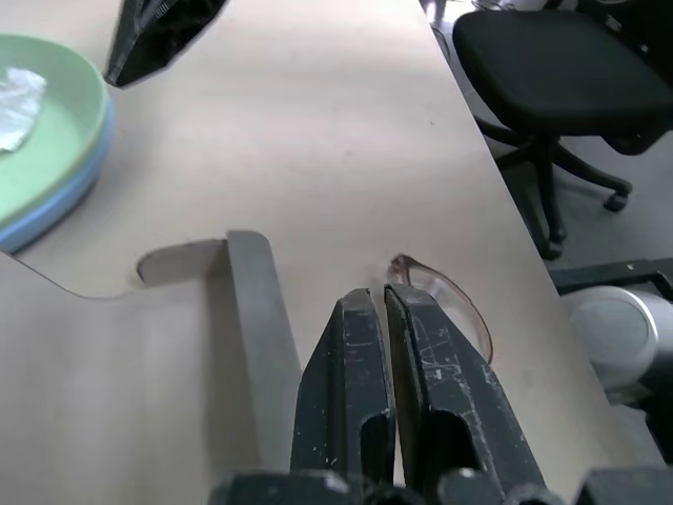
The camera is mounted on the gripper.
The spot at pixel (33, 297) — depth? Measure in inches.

I'd estimate 7.0 inches.

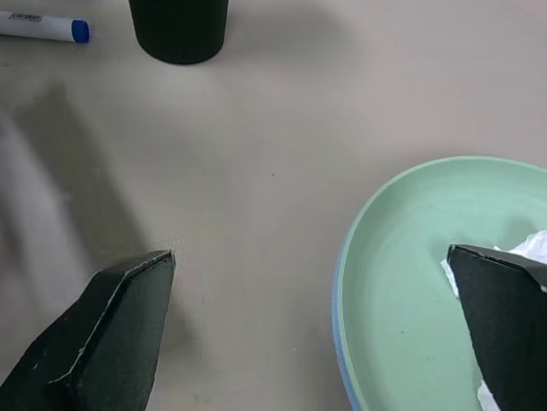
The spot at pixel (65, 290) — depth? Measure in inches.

I'd estimate 6.8 inches.

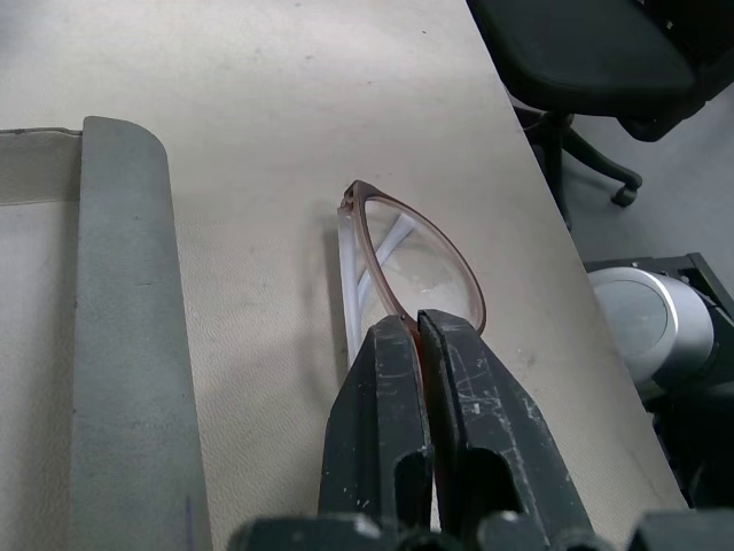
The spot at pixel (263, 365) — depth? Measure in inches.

I'd estimate 4.7 inches.

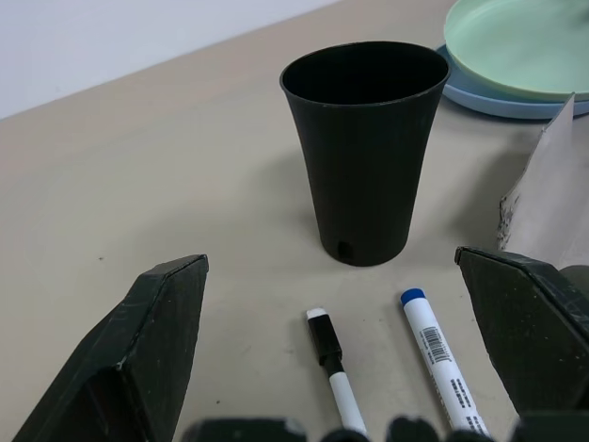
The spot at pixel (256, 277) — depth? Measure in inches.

I'd estimate 9.6 inches.

